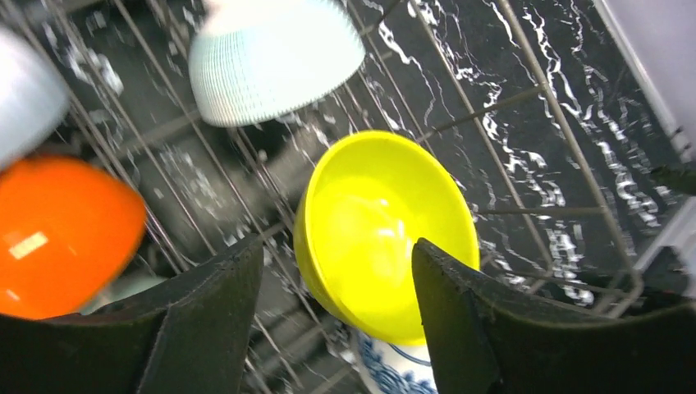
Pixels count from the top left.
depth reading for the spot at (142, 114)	29.5 cm
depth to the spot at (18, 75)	15.9 cm
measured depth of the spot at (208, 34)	18.6 cm
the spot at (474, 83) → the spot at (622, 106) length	23.9 cm
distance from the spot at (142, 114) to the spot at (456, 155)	30.8 cm
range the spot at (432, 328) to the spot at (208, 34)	17.8 cm
